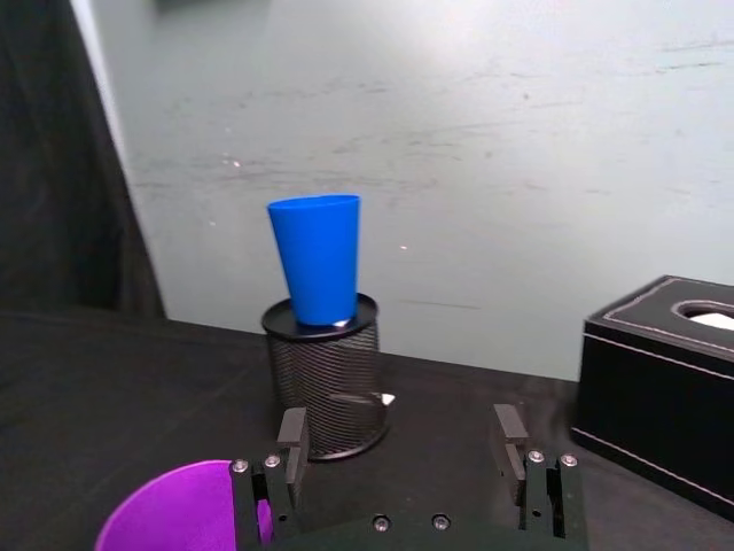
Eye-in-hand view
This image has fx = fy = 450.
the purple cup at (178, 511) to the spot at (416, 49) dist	61.7 centimetres.
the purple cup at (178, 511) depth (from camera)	19.3 centimetres.
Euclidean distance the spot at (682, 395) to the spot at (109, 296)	100.4 centimetres.
